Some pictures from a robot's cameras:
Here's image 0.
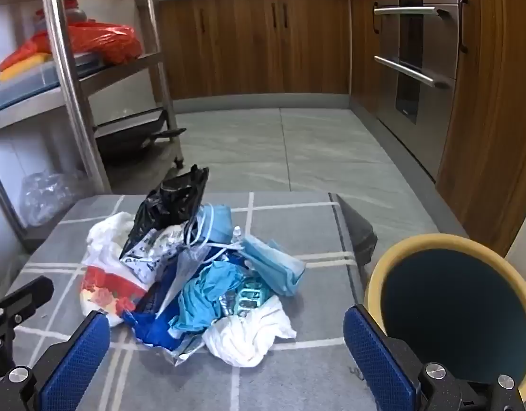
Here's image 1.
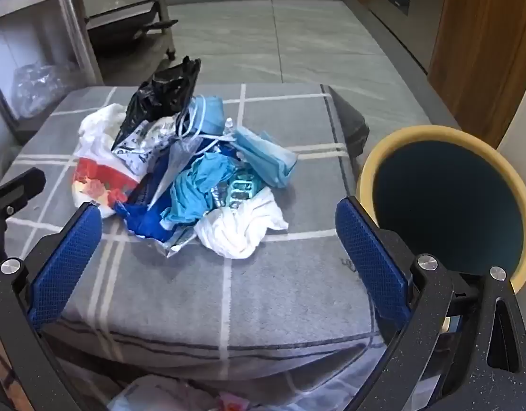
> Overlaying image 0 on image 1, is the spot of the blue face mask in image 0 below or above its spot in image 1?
below
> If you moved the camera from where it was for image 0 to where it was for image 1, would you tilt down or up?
down
